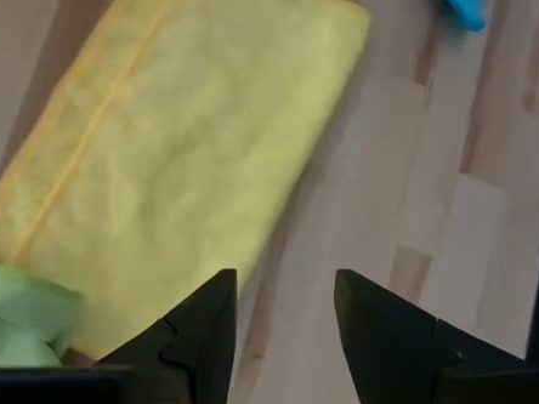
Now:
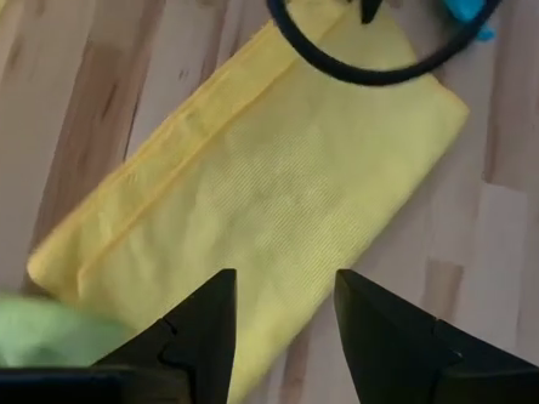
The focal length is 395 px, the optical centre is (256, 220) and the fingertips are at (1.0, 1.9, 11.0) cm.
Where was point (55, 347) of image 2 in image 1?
out of view
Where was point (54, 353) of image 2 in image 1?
out of view
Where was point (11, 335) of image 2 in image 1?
out of view
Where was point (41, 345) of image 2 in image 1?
out of view
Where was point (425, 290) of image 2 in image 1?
[392, 275]
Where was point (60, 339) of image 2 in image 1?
[0, 303]
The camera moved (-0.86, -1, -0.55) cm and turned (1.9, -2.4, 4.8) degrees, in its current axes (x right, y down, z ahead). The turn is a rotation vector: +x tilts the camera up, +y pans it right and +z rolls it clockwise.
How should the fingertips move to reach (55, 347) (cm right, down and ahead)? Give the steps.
Same point in image 1: out of view, so can't triangulate
Estimated depth ≈ 21.3 cm
Right of the camera ≈ -11.0 cm
Down from the camera ≈ 6.9 cm
Offset = (right, down, depth) − fingertips = (-11.0, 6.9, 21.3) − (1.0, 1.9, 11.0) = (-12.0, 5.0, 10.3) cm
If I closed now, would that point be between the fingertips? no
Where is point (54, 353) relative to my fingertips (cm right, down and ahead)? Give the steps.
Same point in image 1: out of view, so can't triangulate
Estimated depth ≈ 21.4 cm
Right of the camera ≈ -11.1 cm
Down from the camera ≈ 7.3 cm
Offset = (right, down, depth) − fingertips = (-11.1, 7.3, 21.4) − (1.0, 1.9, 11.0) = (-12.1, 5.4, 10.4) cm
If I closed now, would that point be between the fingertips? no
